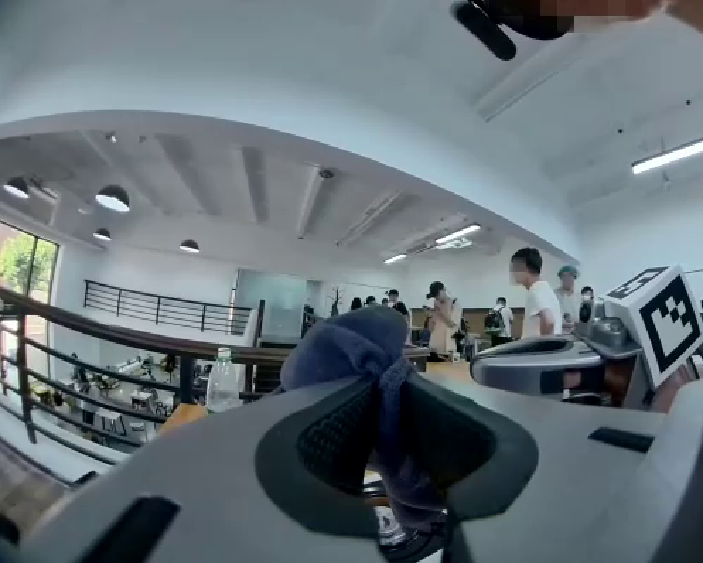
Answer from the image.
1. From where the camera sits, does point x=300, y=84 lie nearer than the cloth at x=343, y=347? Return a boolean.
False
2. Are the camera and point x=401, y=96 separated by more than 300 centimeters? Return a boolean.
False
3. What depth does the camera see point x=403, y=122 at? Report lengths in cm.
About 135.5 centimeters
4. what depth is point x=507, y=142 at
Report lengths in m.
About 1.858 meters
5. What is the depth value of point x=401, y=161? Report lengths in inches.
About 50.3 inches
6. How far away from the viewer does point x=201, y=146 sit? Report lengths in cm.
About 280.8 centimeters
